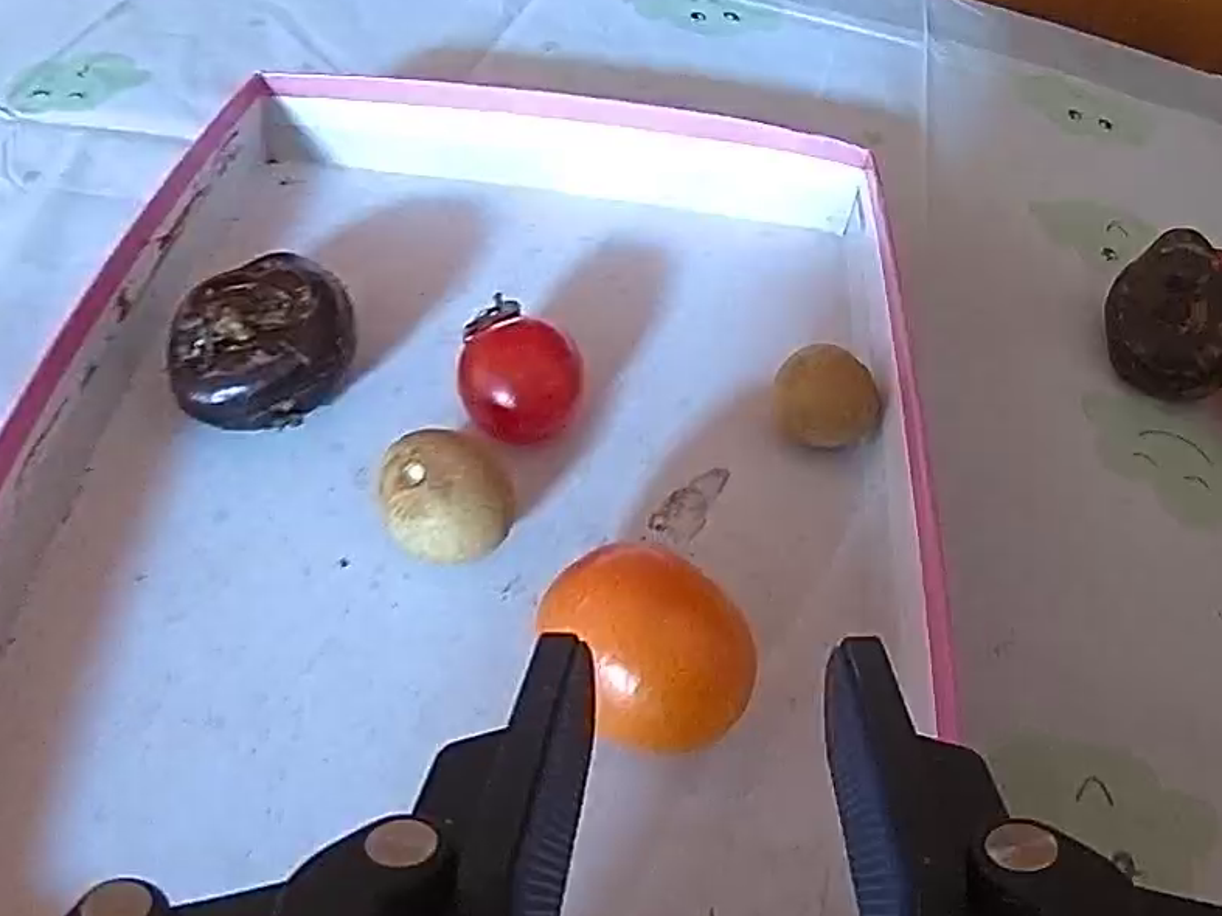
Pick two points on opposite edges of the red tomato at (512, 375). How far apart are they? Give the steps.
Actual span ≈ 3.0 cm
Opposite edges: (461, 343), (575, 415)
Apparent span = sqrt((575 - 461)^2 + (415 - 343)^2) = 135 px
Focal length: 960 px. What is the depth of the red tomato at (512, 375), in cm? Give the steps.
Depth = focal length * actual span / apparent span = 960 * 3.0 / 135 = 21.3 cm
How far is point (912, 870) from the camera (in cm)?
7.9
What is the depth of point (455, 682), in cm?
17.5
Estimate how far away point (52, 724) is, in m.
0.149
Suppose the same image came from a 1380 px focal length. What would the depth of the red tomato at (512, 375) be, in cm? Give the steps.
Depth = focal length * actual span / apparent span = 1380 * 3.0 / 135 = 30.7 cm
